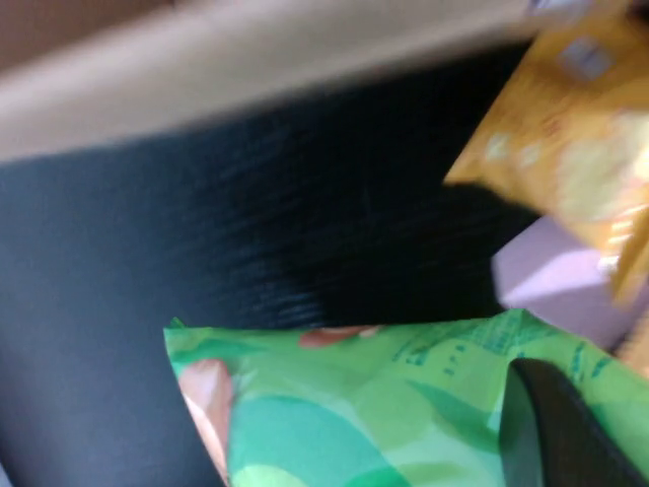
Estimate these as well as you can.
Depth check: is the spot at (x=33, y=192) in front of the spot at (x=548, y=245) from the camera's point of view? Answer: No.
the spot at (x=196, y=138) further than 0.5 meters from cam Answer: No.
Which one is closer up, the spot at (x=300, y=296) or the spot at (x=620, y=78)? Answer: spot at (x=620, y=78)
